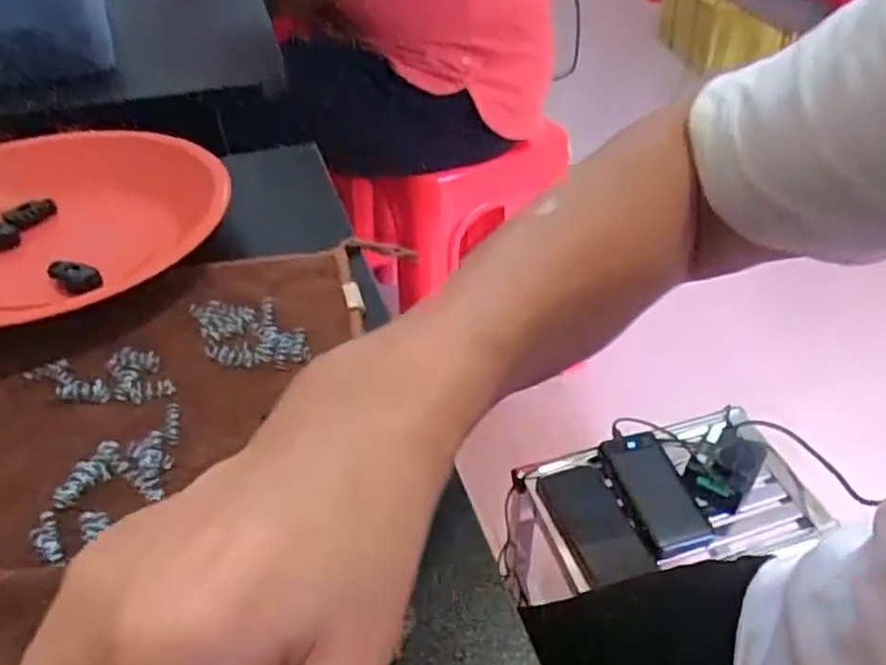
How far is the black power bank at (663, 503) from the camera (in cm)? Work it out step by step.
Endpoints: (619, 438), (690, 551)
Actual size ≈ 15.6 cm
Size in the image = √((690 - 619)² + (551 - 438)²) = 133 px
Focal length ≈ 700 px
Distance from the camera = focal length · actual size / size in the image = 700 · 15.6 / 133 = 82.1 cm
